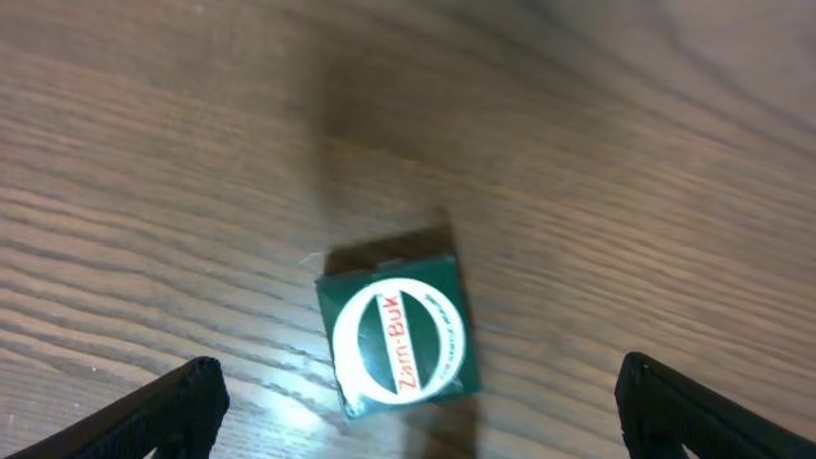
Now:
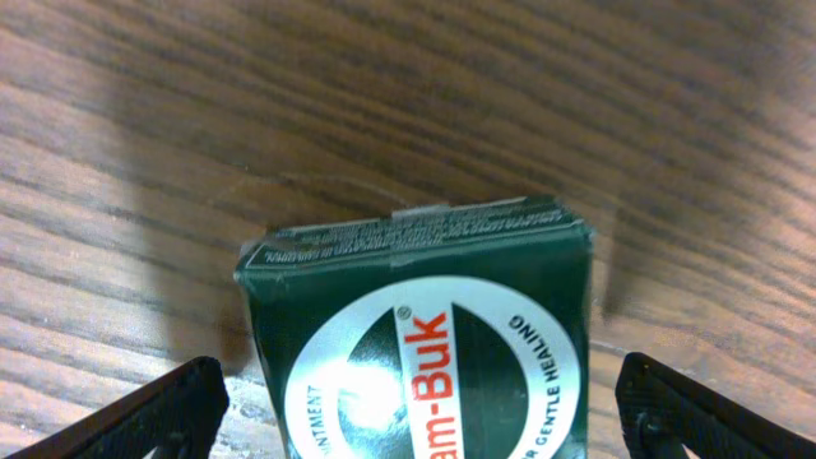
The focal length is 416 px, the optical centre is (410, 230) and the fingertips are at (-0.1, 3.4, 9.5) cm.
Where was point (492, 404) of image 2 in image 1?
[424, 338]
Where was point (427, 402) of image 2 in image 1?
[395, 337]
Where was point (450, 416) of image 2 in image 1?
[405, 345]
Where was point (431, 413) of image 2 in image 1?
[397, 343]
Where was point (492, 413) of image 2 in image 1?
[424, 342]
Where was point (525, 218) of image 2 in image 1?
[430, 257]
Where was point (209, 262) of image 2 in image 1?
[297, 294]
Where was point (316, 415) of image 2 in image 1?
[347, 344]
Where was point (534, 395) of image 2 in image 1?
[442, 332]
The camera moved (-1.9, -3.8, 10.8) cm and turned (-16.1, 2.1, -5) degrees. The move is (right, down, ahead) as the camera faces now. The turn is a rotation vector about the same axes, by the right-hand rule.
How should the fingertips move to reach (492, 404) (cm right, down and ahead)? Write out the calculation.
Same point in image 1: (424, 338)
Lens distortion: small
Without the rotation = (424, 338) rotated by (16.1, -2.1, 5) degrees = (404, 219)
Shift in y = 219 − 404 = -185 px
Pixels from centre = 219 − 230 = -11 px
Depth = (focal length × move down − pixels from centre × move ahead) / shift = (416 × (-3.8) − (-11) × 10.8) / (-185) = (-1580.8 − (-118.8)) / (-185) = -1462 / (-185) = 7.9 cm
Right of the camera = (x − centre x) × depth / focal length = (492 − 410) × 7.9 / 416 = 1.6 cm
Down from the camera = (y − centre y) × depth / focal length = (404 − 230) × 7.9 / 416 = 3.3 cm
From the fingertips = (right, down, depth) − fingertips = (1.6, 3.3, 7.9) − (-0.1, 3.4, 9.5) = (1.7, -0.1, -1.6) cm
Between the fingers? yes
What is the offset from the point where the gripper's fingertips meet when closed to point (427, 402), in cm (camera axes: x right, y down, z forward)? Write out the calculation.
Same point in image 1: (395, 337)
Lens distortion: small
Without the rotation = (395, 337) rotated by (16.1, -2.1, 5) degrees = (376, 216)
Shift in y = 216 − 402 = -186 px
Pixels from centre = 216 − 230 = -14 px
Depth = (focal length × move down − pixels from centre × move ahead) / shift = (416 × (-3.8) − (-14) × 10.8) / (-186) = (-1580.8 − (-151.2)) / (-186) = -1429.6 / (-186) = 7.7 cm
Right of the camera = (x − centre x) × depth / focal length = (427 − 410) × 7.7 / 416 = 0.3 cm
Down from the camera = (y − centre y) × depth / focal length = (402 − 230) × 7.7 / 416 = 3.2 cm
From the fingertips = (right, down, depth) − fingertips = (0.3, 3.2, 7.7) − (-0.1, 3.4, 9.5) = (0.4, -0.2, -1.8) cm
Between the fingers? yes
